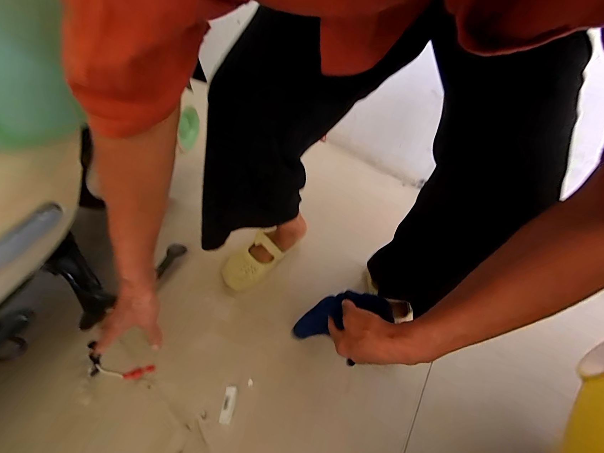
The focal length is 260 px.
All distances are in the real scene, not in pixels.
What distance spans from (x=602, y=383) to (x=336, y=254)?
767 mm

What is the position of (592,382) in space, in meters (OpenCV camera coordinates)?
(0.404, 0.217, 0.365)

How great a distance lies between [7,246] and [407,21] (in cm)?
57.0

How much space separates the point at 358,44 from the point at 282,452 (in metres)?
0.667

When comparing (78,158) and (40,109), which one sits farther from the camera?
(78,158)

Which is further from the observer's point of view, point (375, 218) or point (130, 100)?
point (375, 218)

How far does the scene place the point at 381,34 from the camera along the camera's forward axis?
0.348 m

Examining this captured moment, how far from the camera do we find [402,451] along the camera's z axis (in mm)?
459

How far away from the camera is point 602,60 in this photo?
30.7 cm

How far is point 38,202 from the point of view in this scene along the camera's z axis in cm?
34.0

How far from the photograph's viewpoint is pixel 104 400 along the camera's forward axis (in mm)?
449

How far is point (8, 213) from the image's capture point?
1.028 feet

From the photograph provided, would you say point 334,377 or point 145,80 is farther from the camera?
point 334,377

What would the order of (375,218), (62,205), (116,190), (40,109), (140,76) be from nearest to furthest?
(140,76) → (116,190) → (40,109) → (62,205) → (375,218)

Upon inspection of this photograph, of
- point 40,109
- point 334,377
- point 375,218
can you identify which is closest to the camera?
point 40,109

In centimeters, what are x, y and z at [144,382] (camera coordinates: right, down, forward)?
(-28.2, 28.0, 47.4)

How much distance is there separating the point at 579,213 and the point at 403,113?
97.1 centimetres

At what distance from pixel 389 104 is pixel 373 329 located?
3.283ft

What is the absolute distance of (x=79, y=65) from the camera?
0.642 feet

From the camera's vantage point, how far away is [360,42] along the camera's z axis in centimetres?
35.1

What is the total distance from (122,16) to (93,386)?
561mm

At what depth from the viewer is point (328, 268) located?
1046 millimetres

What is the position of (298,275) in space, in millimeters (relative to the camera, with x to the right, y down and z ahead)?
(-10, 193, 1025)
